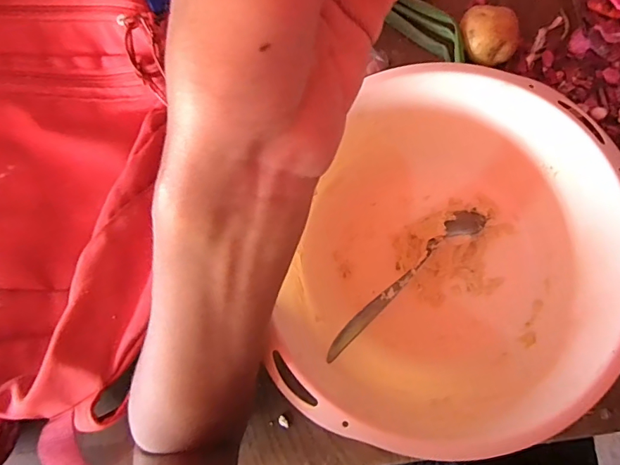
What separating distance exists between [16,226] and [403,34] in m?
0.372

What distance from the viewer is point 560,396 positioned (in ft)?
0.842

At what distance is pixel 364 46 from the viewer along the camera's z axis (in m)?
0.158

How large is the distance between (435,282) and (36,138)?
0.360 metres

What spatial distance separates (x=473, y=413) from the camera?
281 mm

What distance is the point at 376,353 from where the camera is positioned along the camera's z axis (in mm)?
351

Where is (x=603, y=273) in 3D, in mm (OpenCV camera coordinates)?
(196, 27, 280)

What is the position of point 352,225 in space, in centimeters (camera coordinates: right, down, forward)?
(3.9, -0.6, 38.4)

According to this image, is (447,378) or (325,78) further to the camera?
(447,378)

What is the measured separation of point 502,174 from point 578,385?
176mm

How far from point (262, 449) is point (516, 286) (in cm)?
24.2

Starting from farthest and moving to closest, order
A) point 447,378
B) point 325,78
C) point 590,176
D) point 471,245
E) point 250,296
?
point 471,245 → point 447,378 → point 590,176 → point 250,296 → point 325,78

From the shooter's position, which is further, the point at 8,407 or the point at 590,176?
the point at 8,407

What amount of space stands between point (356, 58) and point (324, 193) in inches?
8.67

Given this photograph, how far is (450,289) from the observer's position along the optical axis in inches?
14.14

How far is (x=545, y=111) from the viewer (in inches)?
11.25

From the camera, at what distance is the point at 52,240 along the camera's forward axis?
0.403 meters

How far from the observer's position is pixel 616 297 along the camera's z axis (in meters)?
0.264

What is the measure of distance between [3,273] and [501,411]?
0.395m

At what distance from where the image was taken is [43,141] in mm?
416

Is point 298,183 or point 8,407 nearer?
point 298,183

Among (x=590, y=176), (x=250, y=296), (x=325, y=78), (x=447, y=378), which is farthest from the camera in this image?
(x=447, y=378)

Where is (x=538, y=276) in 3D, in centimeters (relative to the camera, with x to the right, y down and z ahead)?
(18.5, 3.6, 34.6)
